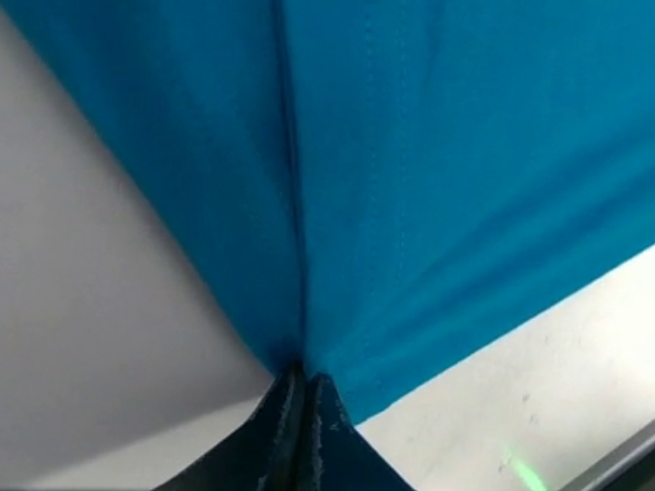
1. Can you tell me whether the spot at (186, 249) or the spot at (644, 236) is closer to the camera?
Looks like the spot at (186, 249).
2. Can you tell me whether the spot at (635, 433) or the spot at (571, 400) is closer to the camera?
Looks like the spot at (571, 400).
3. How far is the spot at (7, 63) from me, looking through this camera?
Somewhere near 92 mm.
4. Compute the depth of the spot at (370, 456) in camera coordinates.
Looks like 92 mm.
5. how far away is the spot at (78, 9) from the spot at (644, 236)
Best guess: 170 mm.
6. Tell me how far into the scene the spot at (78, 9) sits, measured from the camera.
I'd say 91 mm.
